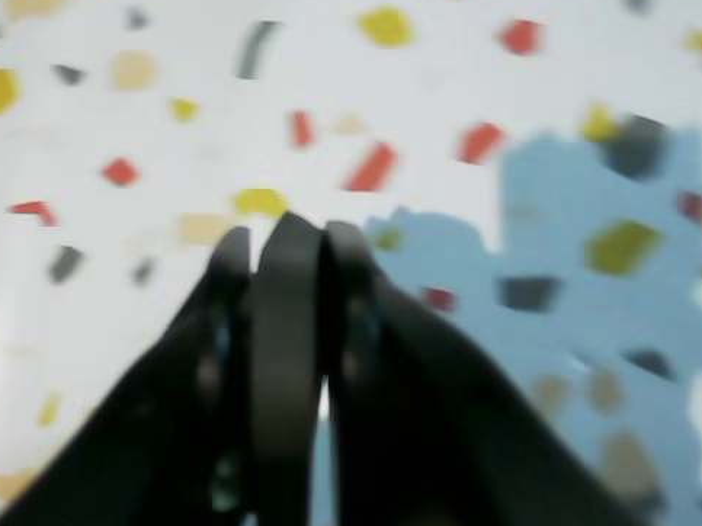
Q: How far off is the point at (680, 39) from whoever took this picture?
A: Its depth is about 179 mm.
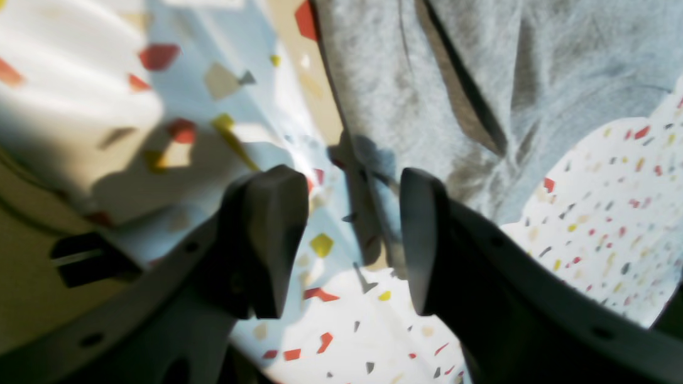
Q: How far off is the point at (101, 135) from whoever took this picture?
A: Its depth is about 110 mm.
